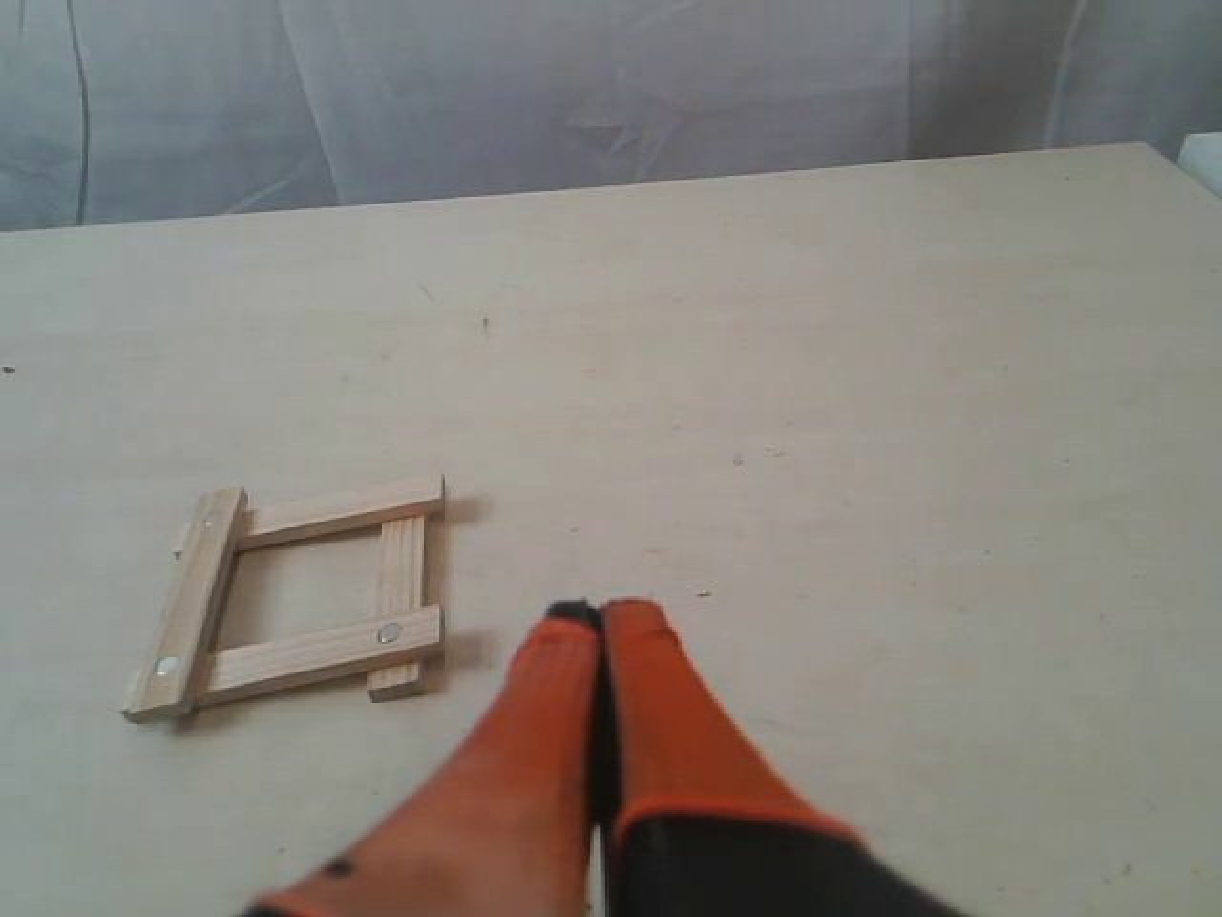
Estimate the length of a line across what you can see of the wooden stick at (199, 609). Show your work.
Actual size ≈ 2.1 cm
Edge pixels: (168, 599), (219, 616)
Size in pixels = √((219 − 168)² + (616 − 599)²) = 54 px
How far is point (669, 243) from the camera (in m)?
0.592
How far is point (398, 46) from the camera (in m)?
0.740
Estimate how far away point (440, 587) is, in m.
0.370
